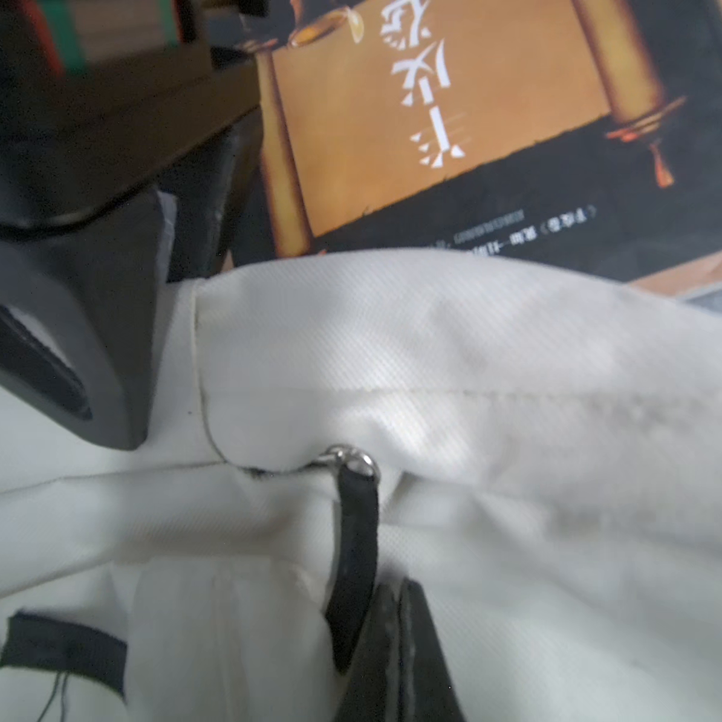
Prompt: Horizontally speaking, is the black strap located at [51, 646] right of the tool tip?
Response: No.

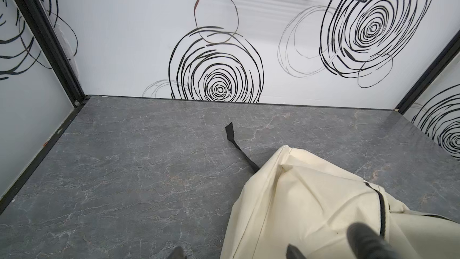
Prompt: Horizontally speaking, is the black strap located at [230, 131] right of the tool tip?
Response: No.

